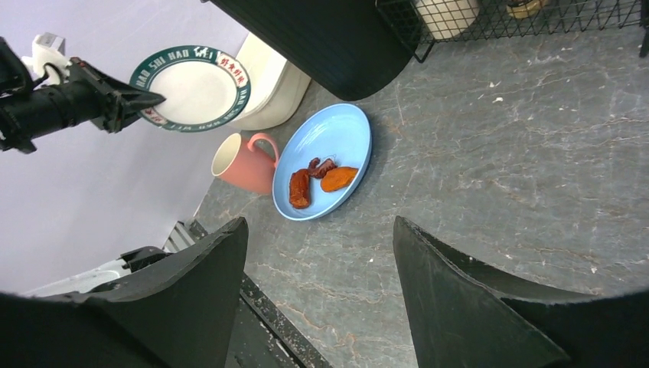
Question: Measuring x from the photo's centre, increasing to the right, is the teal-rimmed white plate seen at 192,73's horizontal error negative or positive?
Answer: negative

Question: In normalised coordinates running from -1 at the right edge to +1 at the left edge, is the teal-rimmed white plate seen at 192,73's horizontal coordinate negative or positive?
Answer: positive

